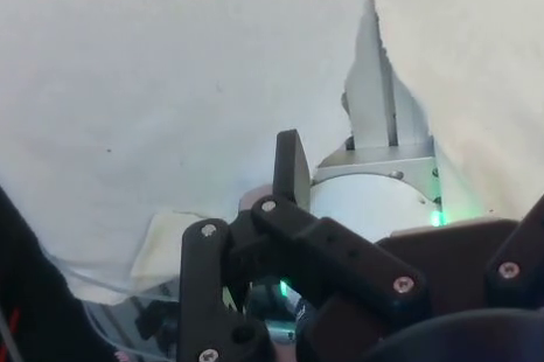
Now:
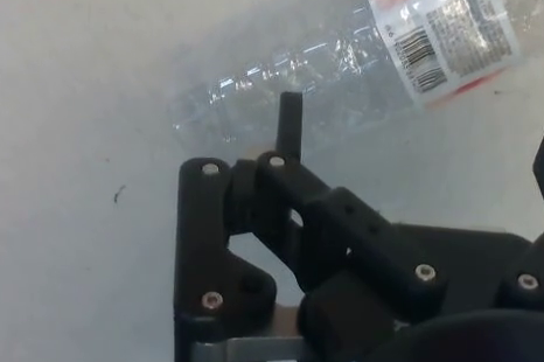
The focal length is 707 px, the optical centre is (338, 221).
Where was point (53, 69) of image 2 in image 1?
out of view
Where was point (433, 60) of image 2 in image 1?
out of view
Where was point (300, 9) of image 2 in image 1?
out of view
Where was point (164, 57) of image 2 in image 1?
out of view
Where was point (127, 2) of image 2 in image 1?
out of view
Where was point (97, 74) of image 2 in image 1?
out of view
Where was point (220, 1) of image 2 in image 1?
out of view
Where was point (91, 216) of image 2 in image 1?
out of view
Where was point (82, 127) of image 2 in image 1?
out of view
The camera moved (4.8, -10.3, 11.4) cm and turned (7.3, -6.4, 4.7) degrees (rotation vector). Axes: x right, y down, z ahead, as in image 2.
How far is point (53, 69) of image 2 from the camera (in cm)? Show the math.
In image 1: out of view, so can't triangulate
Depth ≈ 37.1 cm
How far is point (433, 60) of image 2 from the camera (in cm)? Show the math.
In image 1: out of view, so can't triangulate
Depth ≈ 29.0 cm
